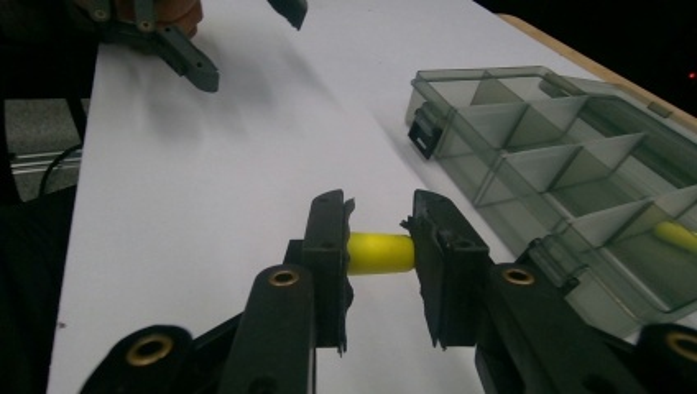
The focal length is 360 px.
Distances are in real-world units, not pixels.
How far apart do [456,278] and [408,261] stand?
0.02 metres

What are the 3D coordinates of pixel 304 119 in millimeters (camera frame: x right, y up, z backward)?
(-32, 59, -268)

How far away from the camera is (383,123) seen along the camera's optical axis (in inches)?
10.97

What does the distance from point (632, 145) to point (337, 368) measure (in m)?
0.24

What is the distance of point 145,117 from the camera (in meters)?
0.24

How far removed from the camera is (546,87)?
0.30m

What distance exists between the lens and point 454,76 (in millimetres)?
267

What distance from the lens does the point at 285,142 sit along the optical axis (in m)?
0.24

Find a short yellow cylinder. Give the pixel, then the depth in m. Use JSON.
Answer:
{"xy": [378, 251], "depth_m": 0.086}

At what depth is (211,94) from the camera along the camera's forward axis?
27.3 cm

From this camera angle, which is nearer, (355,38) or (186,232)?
(186,232)

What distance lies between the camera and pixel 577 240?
0.16 meters

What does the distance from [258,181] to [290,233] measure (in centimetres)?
4.4

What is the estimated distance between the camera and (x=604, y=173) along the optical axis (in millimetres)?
205

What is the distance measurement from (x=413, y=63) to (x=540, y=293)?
0.34m

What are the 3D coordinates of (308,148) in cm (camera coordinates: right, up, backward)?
(-2.7, 3.3, -24.4)

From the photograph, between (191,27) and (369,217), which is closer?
(369,217)

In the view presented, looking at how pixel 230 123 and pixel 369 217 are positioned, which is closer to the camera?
pixel 369 217
